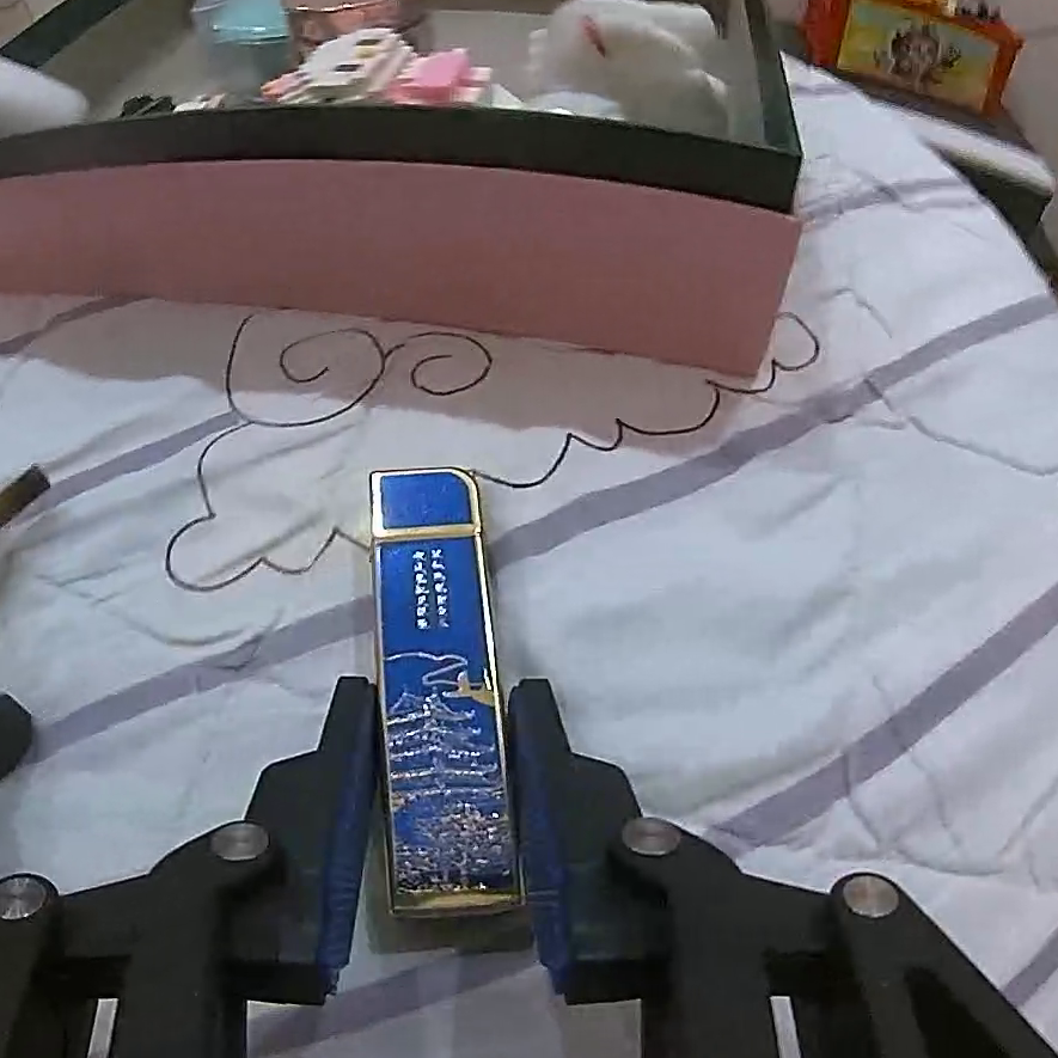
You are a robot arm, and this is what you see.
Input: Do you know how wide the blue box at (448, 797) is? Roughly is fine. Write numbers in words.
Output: eighteen millimetres
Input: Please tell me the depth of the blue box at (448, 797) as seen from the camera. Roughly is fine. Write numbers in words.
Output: one hundred one millimetres
